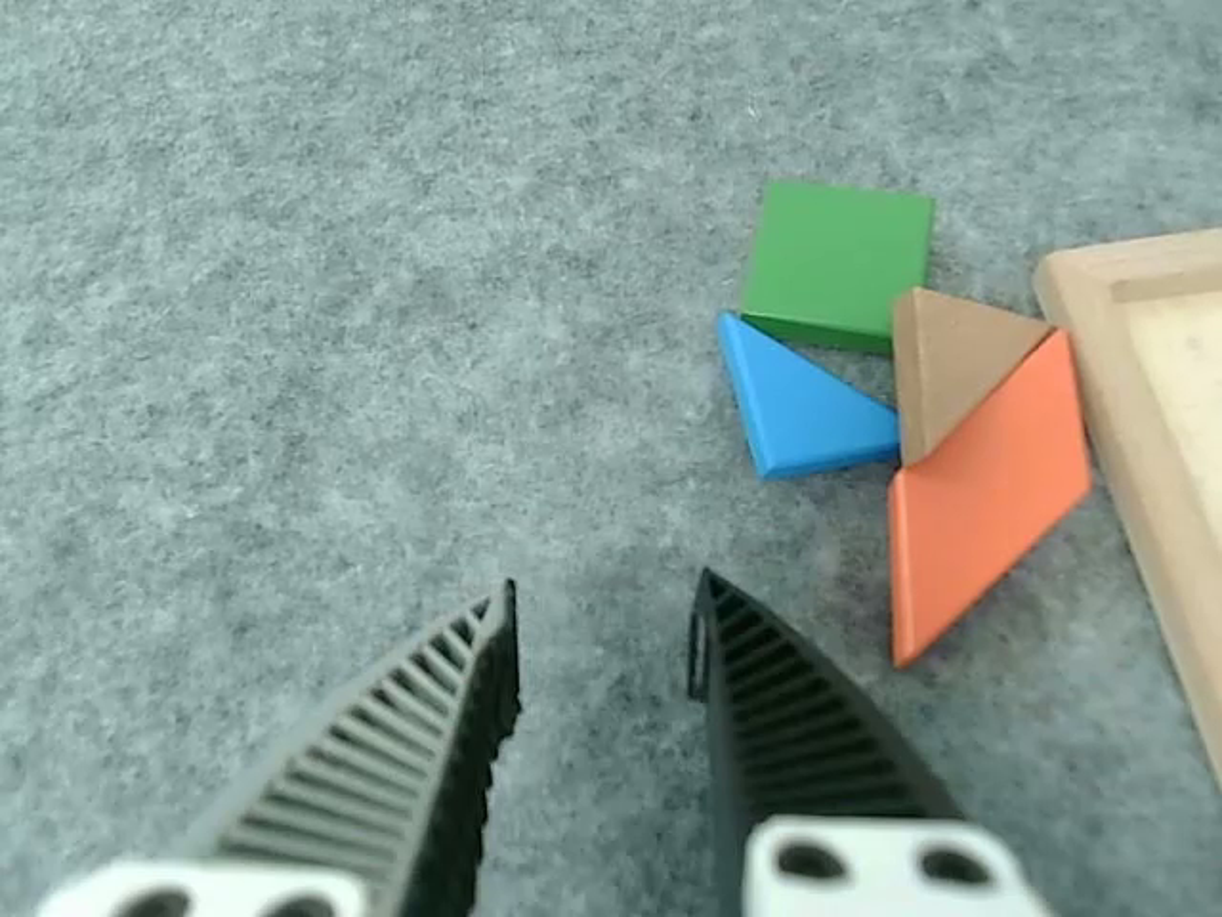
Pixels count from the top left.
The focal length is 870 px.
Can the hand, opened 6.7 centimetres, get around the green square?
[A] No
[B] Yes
B
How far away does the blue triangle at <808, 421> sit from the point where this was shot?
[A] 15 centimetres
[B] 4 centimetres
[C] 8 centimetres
A
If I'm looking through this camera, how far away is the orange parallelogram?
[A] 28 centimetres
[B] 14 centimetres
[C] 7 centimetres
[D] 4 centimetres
B
